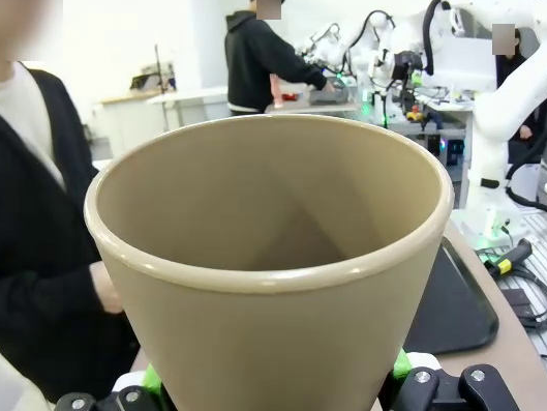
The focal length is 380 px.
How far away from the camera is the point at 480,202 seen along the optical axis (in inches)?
37.41

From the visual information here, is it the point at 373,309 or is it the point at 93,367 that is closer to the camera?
the point at 373,309

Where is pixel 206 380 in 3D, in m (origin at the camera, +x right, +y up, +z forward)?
(-0.013, -0.035, 0.070)

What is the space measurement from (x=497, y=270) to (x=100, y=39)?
5330 millimetres

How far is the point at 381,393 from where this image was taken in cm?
10.6

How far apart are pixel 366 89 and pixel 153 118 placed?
8.194ft

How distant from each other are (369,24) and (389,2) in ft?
8.94

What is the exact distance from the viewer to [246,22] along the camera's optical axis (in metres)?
2.12

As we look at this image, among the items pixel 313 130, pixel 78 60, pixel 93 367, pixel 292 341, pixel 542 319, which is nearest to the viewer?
pixel 292 341

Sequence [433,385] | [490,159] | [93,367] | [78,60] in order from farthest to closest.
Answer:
[78,60], [490,159], [93,367], [433,385]

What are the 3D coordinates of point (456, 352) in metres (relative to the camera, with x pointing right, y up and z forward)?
(0.262, -0.207, 0.466)

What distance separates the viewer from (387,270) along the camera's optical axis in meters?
0.06

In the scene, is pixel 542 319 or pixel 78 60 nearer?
pixel 542 319

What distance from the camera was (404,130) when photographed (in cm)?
227.3

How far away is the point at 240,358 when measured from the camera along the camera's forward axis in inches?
2.46

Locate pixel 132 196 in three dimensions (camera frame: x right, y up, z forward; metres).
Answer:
(-0.037, 0.002, 0.094)

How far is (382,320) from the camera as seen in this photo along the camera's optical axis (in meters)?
0.07

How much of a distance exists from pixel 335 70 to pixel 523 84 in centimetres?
168.4

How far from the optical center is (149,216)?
0.10 meters

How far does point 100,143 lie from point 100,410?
20.239 ft

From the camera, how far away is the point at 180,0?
3.47 m

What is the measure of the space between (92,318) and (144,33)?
4658mm

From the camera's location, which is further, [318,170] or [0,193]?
[0,193]
